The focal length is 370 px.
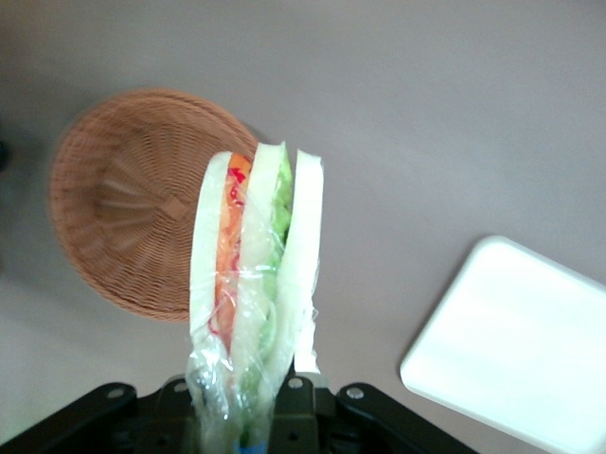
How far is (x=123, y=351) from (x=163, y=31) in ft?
1.512

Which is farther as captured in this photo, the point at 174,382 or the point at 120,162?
the point at 120,162

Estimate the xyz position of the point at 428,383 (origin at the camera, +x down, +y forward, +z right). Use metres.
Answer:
(0.237, 0.571, 0.192)

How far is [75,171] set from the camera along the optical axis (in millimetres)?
458

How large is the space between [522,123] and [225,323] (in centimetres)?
49.7

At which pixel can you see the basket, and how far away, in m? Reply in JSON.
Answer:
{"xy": [133, 202], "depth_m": 0.497}

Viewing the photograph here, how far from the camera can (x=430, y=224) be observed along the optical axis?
1.673ft

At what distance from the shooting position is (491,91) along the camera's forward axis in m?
0.465

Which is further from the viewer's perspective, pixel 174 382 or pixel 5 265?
pixel 5 265

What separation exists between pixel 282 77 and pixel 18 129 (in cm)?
35.5

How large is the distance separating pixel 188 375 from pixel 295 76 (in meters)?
0.423

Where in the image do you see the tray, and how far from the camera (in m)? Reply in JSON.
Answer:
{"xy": [516, 344], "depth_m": 0.552}

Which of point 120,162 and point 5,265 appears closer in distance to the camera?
point 120,162

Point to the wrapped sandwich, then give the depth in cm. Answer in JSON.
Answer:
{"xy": [254, 284], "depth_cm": 13.1}

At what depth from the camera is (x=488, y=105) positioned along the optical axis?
469 millimetres

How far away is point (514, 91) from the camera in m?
0.465

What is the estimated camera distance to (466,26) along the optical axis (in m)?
0.447

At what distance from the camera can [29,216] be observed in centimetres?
51.2

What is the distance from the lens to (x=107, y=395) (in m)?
0.105

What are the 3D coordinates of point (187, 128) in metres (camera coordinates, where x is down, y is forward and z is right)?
(-0.133, 0.471, -0.151)
